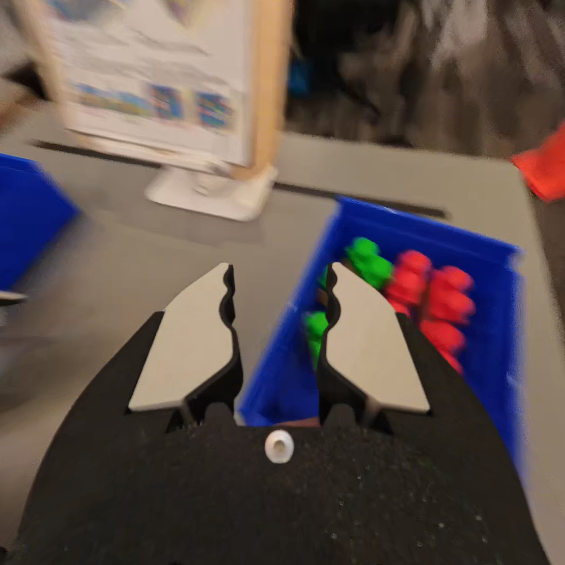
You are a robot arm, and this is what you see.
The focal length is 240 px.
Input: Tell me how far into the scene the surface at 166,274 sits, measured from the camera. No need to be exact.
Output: Roughly 40 centimeters.
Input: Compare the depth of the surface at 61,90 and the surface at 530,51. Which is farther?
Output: The surface at 530,51.
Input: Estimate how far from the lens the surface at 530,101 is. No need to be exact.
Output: Roughly 173 centimeters.
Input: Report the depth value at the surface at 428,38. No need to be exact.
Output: Roughly 226 centimeters.
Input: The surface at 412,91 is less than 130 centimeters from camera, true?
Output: No.
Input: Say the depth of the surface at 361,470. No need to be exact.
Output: Roughly 5 centimeters.
